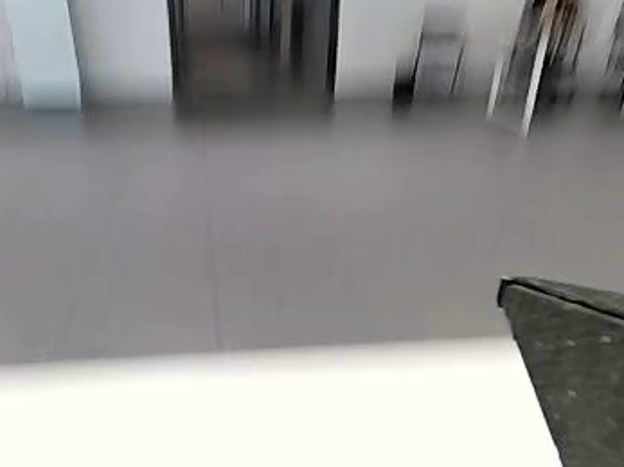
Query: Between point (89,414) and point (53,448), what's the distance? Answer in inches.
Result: The vector from point (89,414) to point (53,448) has a length of 1.5 inches.
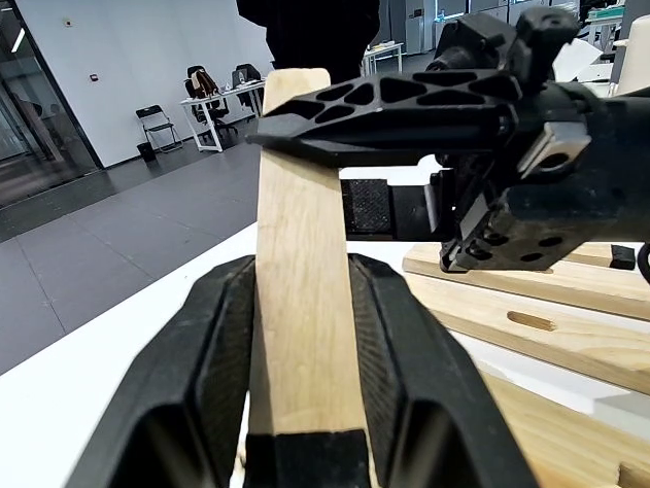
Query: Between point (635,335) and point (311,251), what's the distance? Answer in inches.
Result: The vector from point (635,335) to point (311,251) has a length of 10.9 inches.
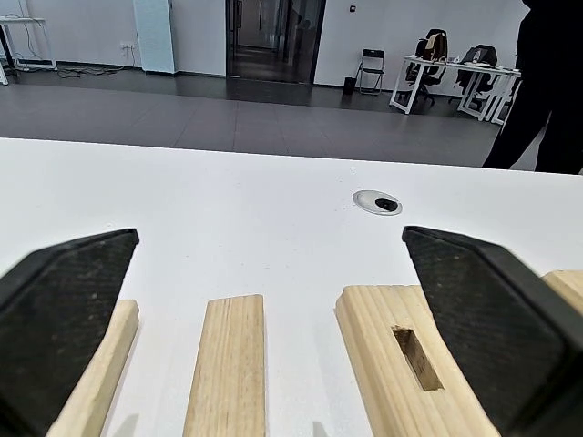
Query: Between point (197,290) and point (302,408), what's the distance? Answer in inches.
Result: The vector from point (197,290) to point (302,408) has a length of 4.4 inches.
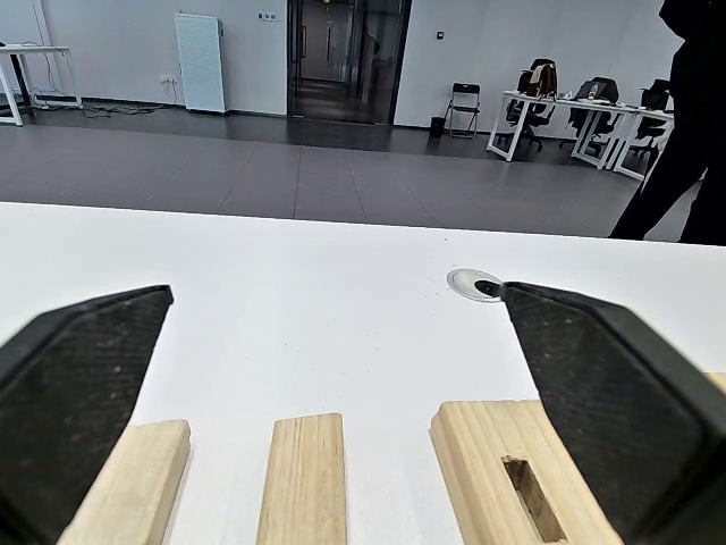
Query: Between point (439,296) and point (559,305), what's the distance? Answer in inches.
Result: The vector from point (439,296) to point (559,305) has a length of 11.0 inches.
